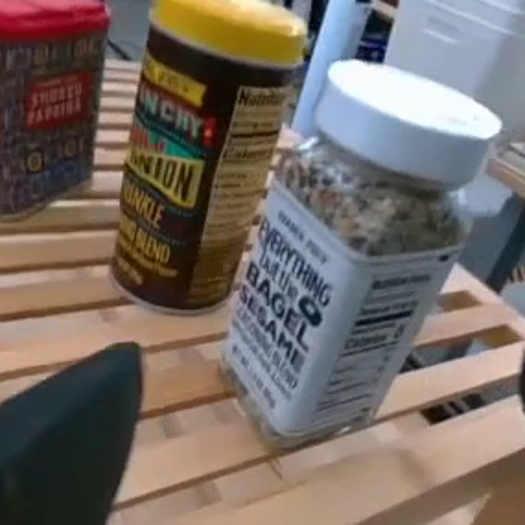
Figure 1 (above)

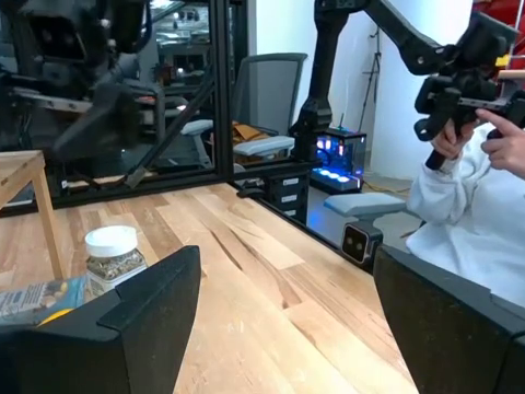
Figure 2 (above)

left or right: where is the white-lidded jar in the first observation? right
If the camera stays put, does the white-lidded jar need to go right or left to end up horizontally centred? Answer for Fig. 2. right
